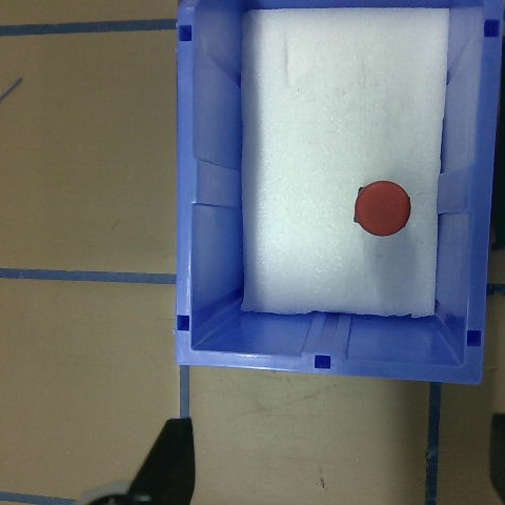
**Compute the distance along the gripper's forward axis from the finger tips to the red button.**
around 183 millimetres

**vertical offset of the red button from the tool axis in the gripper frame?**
up 71 millimetres

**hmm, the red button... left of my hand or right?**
right

